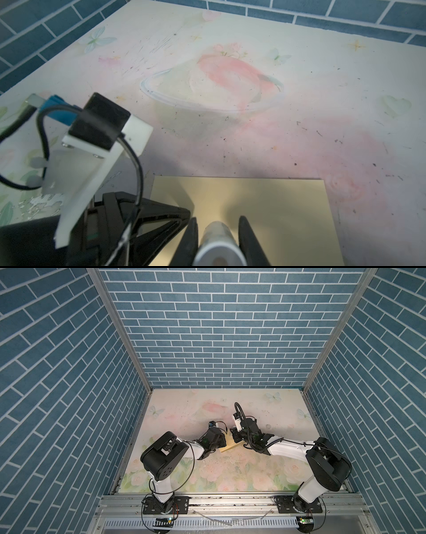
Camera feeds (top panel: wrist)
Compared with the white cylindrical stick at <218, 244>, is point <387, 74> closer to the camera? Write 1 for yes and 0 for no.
0

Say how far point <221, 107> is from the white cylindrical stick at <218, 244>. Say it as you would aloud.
twenty-one centimetres

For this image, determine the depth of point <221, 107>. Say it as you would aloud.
twenty-six centimetres

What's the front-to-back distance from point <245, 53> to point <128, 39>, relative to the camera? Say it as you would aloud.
eight centimetres

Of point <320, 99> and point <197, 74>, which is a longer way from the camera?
point <197, 74>

